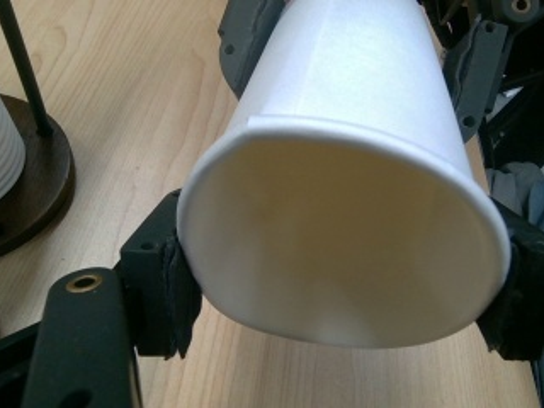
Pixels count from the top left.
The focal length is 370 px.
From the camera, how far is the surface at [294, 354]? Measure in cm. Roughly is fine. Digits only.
19
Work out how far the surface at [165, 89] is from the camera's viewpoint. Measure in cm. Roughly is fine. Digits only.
27
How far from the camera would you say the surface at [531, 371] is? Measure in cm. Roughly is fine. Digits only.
21
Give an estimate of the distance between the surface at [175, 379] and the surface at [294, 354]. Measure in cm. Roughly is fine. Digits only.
6
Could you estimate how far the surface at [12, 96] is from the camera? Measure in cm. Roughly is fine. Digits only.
24
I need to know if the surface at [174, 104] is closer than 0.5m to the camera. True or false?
true
